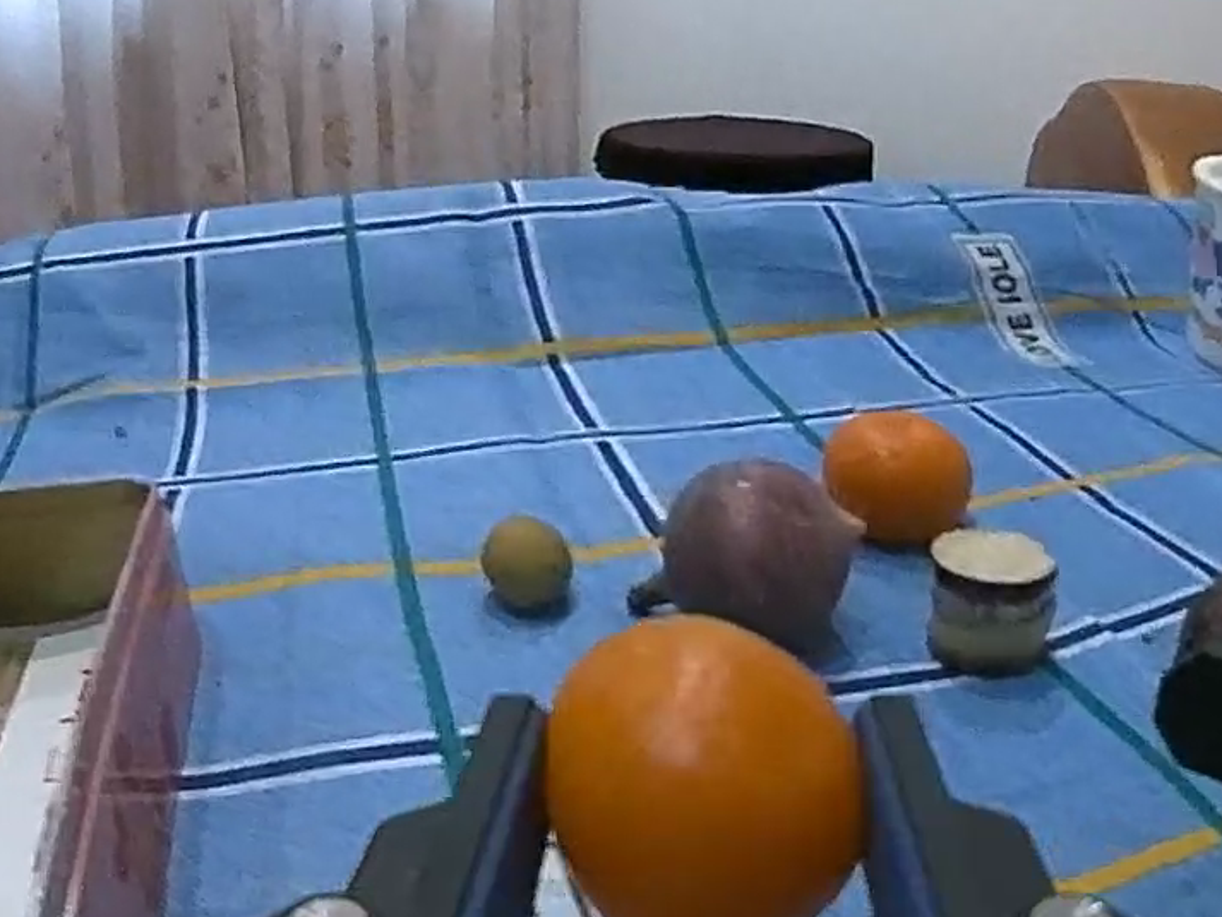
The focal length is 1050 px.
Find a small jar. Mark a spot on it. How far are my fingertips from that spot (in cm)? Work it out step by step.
Where the fingertips would meet: at (698, 734), depth ≈ 13.1 cm
Small jar: at (991, 585), depth ≈ 25.2 cm
Forward = object depth − fingertip depth = 25.2 − 13.1 = 12.1 cm
Right of the fingertips ≈ 7.2 cm
Down from the fingertips ≈ -0.4 cm
Total distance = √(forward² + right² + down²) = √(12.1² + 7.2² + (-0.4)²) = 14.1 cm
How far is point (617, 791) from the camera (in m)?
0.101
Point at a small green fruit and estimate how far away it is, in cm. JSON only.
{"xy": [525, 554], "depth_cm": 27.9}
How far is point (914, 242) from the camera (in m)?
0.507
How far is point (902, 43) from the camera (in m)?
2.425
